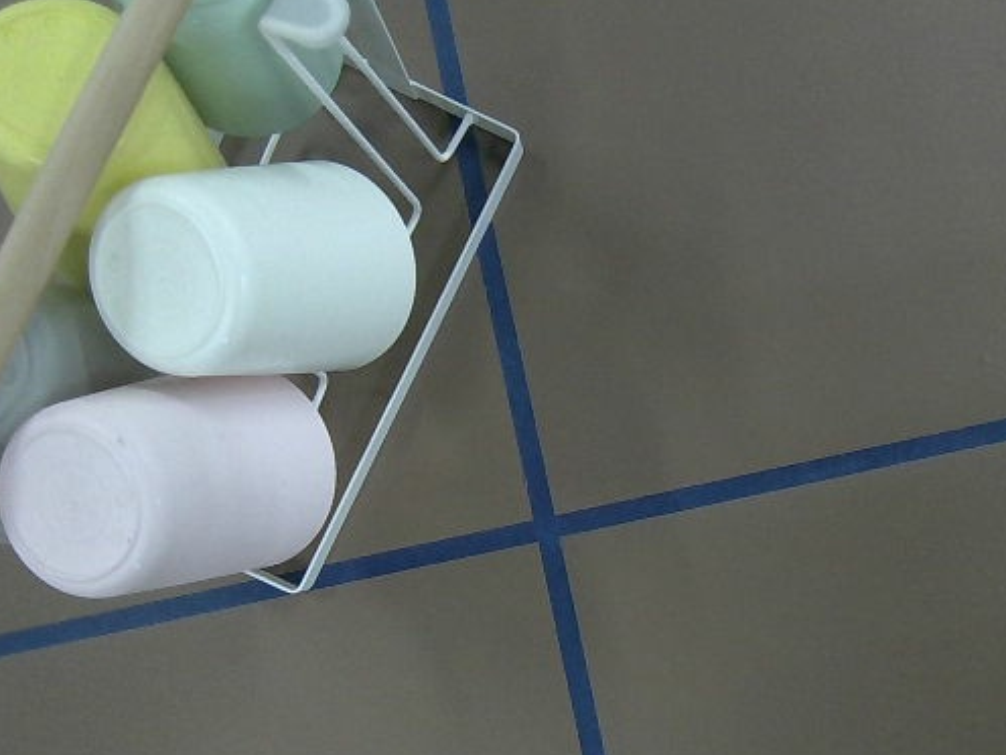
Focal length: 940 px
### What gripper opening do I need for the cup at (167, 479) in meters? Just the number.
0.061

